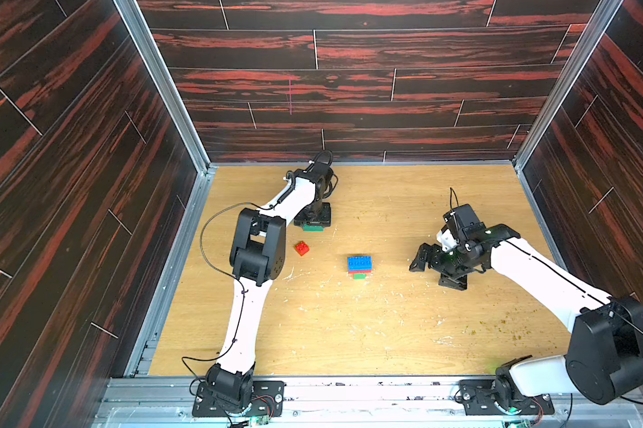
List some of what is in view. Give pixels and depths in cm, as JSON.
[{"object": "blue 2x4 lego brick", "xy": [355, 263], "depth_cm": 89.0}, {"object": "small red 2x2 lego brick", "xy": [300, 247], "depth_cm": 98.5}, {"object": "aluminium front rail", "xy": [126, 407], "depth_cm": 74.2}]
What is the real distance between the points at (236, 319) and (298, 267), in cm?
33.5
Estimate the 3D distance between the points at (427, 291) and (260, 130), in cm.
74.4
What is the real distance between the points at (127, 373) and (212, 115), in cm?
76.1
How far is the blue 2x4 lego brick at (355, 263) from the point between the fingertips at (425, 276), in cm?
18.3
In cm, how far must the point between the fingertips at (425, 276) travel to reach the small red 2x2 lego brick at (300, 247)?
37.0
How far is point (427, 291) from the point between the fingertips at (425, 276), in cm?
9.3
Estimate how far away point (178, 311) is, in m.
0.890
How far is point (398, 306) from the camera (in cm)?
89.3
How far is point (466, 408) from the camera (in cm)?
73.5
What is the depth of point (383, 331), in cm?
85.2
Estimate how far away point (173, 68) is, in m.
0.960
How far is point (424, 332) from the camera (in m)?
0.851
